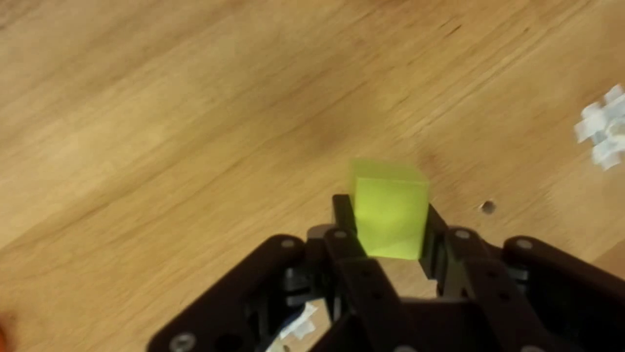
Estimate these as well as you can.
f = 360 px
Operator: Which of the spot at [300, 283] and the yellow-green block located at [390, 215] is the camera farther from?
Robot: the yellow-green block located at [390, 215]
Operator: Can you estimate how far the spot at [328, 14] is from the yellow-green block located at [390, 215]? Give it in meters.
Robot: approximately 0.116 m
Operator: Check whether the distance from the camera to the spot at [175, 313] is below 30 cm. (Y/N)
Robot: Y
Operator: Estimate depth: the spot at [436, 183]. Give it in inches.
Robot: approximately 8.8 in
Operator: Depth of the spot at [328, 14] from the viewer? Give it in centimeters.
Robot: approximately 19.3 cm
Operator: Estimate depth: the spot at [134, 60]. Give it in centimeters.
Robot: approximately 17.9 cm
